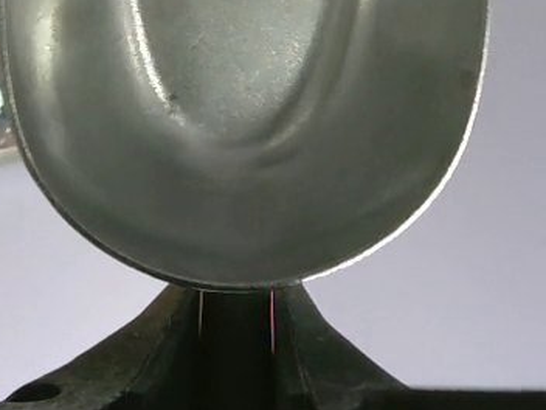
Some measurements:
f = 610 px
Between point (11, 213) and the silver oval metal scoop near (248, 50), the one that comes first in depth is the silver oval metal scoop near (248, 50).
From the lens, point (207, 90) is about 12.1cm away.
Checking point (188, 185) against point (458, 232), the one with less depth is point (188, 185).
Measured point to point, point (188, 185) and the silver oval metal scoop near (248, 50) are 2.9cm apart.
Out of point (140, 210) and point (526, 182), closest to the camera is point (140, 210).
